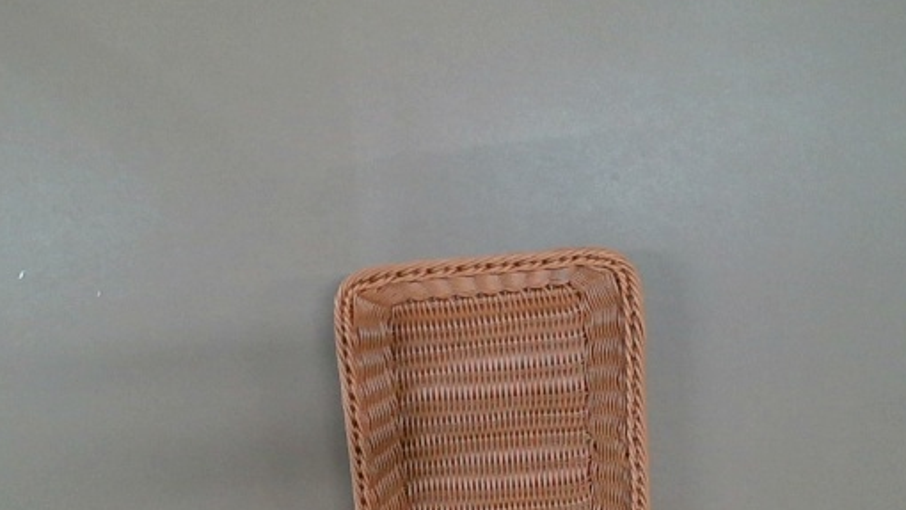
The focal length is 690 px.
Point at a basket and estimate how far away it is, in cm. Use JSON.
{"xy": [492, 397], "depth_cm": 61.2}
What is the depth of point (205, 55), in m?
0.579
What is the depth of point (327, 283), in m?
0.607
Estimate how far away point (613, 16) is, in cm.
55.6
